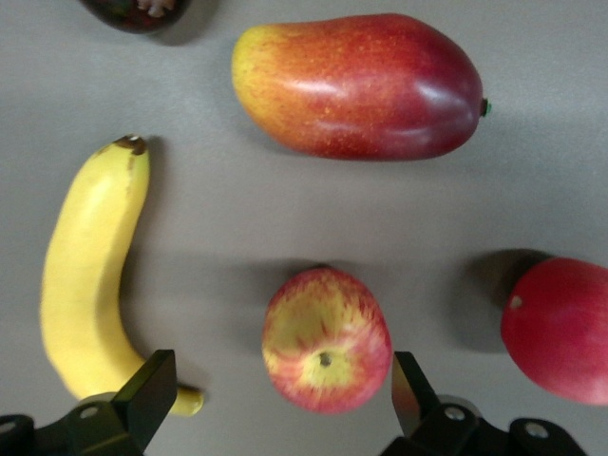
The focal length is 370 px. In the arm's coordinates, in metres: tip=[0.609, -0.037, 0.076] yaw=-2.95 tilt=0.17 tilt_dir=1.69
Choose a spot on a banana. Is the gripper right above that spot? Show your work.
Banana: at (91, 353)
Spot straight below the gripper: (286, 346)
Offset right in the image ~ -0.122 m
Offset up in the image ~ -0.023 m
Image right, in the arm's axes = (cos(yaw), sin(yaw)) = (cos(-2.95), sin(-2.95)) = (-0.982, -0.190)
Image up, in the arm's axes = (-sin(yaw), cos(yaw)) = (0.190, -0.982)
Move = offset right * image right + offset up * image up = -0.122 * (-0.982, -0.190) + (-0.023) * (0.190, -0.982) = (0.115, 0.046) m
Goal = tip + move = (0.609, -0.037) + (0.115, 0.046) = (0.724, 0.009) m
Distance to move = sqrt(0.115**2 + 0.046**2) = 0.124 m
Lined up (within 0.02 m)? 0.124 >= 0.02, so no
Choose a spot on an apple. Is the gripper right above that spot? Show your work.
Apple: at (326, 339)
Spot straight below the gripper: (286, 346)
Offset right in the image ~ 0.019 m
Offset up in the image ~ 0.004 m
Image right, in the arm's axes = (cos(yaw), sin(yaw)) = (cos(-2.95), sin(-2.95)) = (-0.982, -0.190)
Image up, in the arm's axes = (-sin(yaw), cos(yaw)) = (0.190, -0.982)
Move = offset right * image right + offset up * image up = 0.019 * (-0.982, -0.190) + 0.004 * (0.190, -0.982) = (-0.018, -0.008) m
Goal = tip + move = (0.609, -0.037) + (-0.018, -0.008) = (0.591, -0.045) m
Distance to move = sqrt((-0.018)**2 + (-0.008)**2) = 0.01970 m
Lined up (within 0.02 m)? 0.01970 < 0.02, so yes
